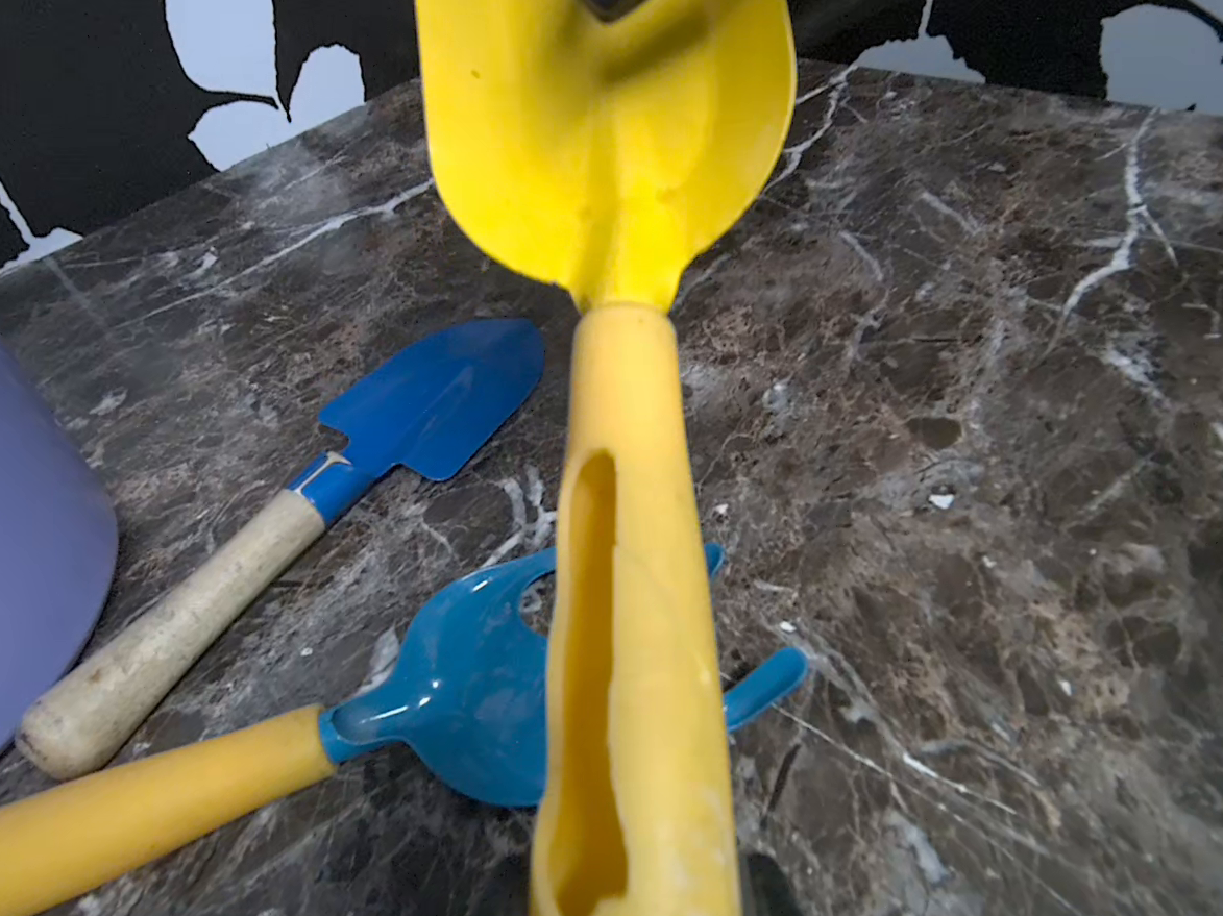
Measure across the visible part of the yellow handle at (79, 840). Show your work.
Real size: about 2.3 cm
Opposite edges: (56, 787), (98, 885)
Size in the image = sqrt((98 - 56)^2 + (885 - 787)^2) = 107 px
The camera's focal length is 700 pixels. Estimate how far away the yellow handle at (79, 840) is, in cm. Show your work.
Distance = focal length * real size / size in the image = 700 * 2.3 / 107 = 15.0 cm
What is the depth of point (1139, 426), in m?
0.23
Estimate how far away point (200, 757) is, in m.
0.17
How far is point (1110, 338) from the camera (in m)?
0.26
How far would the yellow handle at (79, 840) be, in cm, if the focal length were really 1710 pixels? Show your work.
Distance = focal length * real size / size in the image = 1710 * 2.3 / 107 = 36.8 cm
